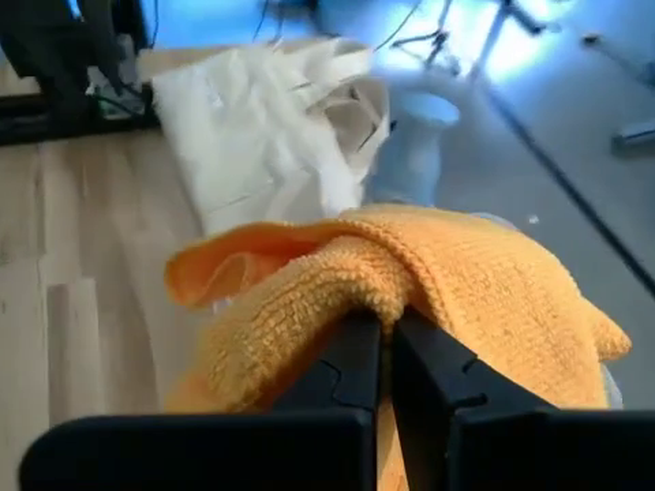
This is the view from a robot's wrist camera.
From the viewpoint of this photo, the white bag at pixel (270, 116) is 570mm away.
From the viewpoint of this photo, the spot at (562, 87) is 2312mm away.
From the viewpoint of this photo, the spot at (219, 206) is 513mm away.
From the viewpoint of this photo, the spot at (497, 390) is 63mm away.
